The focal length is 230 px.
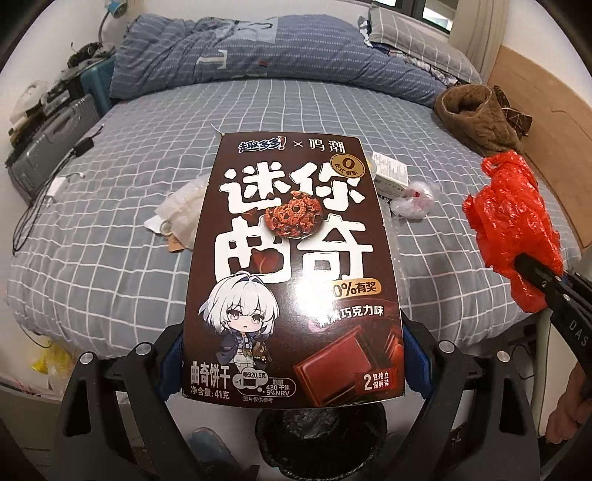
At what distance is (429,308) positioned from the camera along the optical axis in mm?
250

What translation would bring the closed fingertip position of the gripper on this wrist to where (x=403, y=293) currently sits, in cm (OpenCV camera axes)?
(13.8, 2.9, 12.8)

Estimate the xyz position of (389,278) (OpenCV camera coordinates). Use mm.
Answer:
(42, 15, 92)

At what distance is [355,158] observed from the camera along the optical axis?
126mm

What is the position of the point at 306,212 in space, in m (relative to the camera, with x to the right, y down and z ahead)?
(0.006, -0.014, 0.105)

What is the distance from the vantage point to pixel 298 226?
10.2 cm

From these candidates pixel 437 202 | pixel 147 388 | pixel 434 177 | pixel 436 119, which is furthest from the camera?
pixel 436 119

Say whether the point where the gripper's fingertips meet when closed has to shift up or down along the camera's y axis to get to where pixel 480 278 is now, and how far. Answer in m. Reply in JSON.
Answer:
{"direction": "down", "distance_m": 0.024}

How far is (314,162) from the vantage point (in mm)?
121

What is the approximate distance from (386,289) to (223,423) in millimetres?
758

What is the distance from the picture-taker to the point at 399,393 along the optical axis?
69 mm

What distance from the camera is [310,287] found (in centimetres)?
8.9

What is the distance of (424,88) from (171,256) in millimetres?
1097

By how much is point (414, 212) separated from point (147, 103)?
94.7 cm

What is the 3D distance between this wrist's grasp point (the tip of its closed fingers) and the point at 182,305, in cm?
16.9

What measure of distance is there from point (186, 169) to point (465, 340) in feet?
1.845

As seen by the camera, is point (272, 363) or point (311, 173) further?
point (311, 173)

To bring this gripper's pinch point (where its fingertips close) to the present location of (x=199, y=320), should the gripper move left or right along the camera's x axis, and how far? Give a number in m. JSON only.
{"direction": "left", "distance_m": 0.037}

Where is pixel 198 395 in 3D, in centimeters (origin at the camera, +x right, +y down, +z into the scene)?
(-3.7, 5.8, 6.7)

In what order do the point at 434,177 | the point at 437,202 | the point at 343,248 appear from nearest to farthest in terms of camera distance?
the point at 343,248, the point at 437,202, the point at 434,177

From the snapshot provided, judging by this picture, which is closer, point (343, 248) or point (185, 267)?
point (343, 248)

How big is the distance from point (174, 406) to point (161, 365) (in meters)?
0.778

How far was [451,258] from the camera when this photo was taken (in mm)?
295

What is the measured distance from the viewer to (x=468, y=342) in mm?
263

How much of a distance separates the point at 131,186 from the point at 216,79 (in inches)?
26.94

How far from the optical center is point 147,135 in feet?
1.511

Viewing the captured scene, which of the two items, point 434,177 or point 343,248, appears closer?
point 343,248
